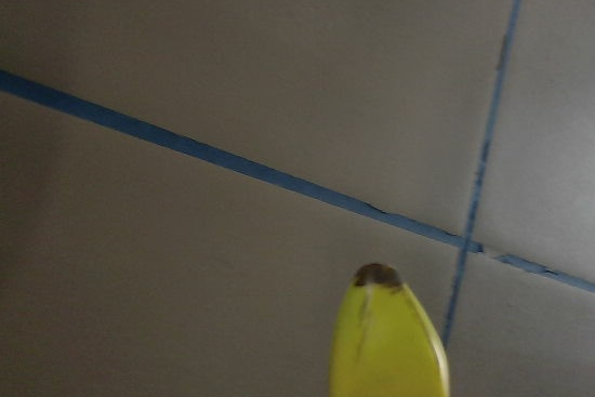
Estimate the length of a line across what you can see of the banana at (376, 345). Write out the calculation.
Physical span: about 3.1 cm
Edge pixels: (332, 345), (441, 345)
Apparent span = 441 - 332 = 109 px
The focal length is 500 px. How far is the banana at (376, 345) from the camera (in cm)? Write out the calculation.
Depth = focal length * physical span / apparent span = 500 * 3.1 / 109 = 14.2 cm
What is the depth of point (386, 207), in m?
0.39
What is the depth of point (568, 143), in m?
0.53
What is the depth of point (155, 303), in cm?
29.8
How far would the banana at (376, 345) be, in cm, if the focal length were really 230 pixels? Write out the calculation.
Depth = focal length * physical span / apparent span = 230 * 3.1 / 109 = 6.5 cm
